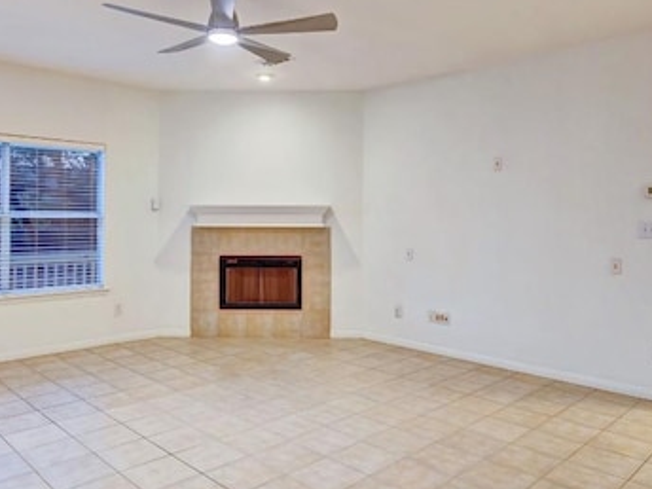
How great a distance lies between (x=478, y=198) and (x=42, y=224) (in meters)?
4.07

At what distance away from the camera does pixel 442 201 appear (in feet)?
17.4

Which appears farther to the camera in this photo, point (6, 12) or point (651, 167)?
point (651, 167)

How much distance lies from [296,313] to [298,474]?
3.09 m

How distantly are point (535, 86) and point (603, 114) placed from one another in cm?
61

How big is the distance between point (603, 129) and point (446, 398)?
234cm

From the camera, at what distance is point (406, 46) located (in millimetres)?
4267

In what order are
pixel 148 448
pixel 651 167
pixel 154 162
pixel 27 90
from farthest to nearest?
pixel 154 162 → pixel 27 90 → pixel 651 167 → pixel 148 448

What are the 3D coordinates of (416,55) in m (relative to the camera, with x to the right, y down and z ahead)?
(0.74, -1.57, 4.54)

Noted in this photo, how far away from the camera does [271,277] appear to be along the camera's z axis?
600 centimetres

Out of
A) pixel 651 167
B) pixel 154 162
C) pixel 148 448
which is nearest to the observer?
pixel 148 448

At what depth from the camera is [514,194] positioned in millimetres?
4804

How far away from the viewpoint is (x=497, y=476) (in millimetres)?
2915

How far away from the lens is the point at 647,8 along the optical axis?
354cm

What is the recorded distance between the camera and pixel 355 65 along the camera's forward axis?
4.77 m

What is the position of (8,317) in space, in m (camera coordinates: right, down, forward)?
(-2.85, 0.65, 4.85)

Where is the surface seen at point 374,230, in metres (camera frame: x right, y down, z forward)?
(0.49, -0.16, 5.83)

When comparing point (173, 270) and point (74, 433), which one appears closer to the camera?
point (74, 433)

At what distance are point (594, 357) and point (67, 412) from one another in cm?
386

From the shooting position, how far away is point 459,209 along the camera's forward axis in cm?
518

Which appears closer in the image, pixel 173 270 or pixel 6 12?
pixel 6 12

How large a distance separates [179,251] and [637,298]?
418 cm

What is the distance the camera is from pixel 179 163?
18.9 feet
